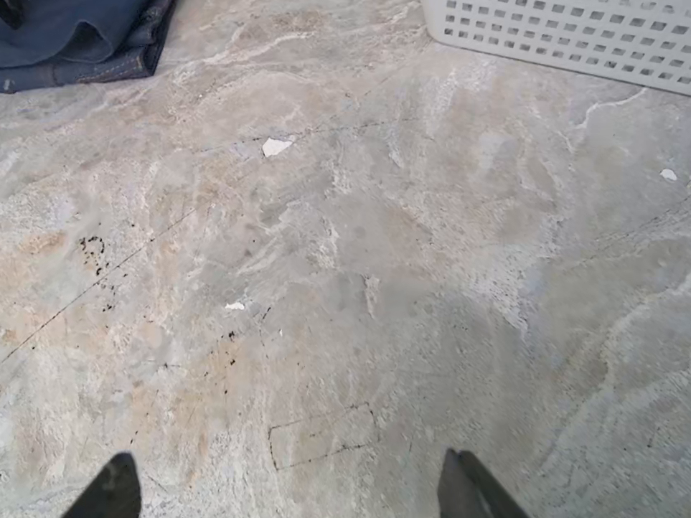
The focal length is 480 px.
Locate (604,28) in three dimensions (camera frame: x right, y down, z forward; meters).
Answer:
(0.151, -0.130, 0.301)

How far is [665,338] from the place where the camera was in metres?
0.28

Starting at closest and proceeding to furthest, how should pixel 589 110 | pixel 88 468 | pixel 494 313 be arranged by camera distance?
pixel 88 468 → pixel 494 313 → pixel 589 110

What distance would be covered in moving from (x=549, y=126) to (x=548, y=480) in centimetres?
20.2

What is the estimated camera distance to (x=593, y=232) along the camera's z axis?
306mm

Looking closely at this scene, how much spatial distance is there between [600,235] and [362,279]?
14.0 centimetres

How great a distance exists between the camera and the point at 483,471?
0.09m

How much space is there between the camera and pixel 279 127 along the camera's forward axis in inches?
13.29

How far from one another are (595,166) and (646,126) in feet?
0.15

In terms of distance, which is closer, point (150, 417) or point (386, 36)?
point (150, 417)

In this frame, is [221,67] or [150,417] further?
[221,67]

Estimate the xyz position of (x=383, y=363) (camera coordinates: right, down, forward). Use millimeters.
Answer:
(18, 50, 270)

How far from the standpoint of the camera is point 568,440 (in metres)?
0.26

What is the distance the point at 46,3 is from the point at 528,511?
0.48m

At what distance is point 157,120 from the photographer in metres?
0.34

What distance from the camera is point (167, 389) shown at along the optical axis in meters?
0.26

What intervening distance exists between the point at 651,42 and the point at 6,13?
0.46 m

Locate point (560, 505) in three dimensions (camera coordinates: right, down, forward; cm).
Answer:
(9.3, 10.1, 24.7)

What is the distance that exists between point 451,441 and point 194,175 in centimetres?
21.5

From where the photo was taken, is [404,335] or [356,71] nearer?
[404,335]

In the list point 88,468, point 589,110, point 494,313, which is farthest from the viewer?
point 589,110

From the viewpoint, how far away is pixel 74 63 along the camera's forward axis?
34.7cm

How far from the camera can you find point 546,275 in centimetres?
29.4
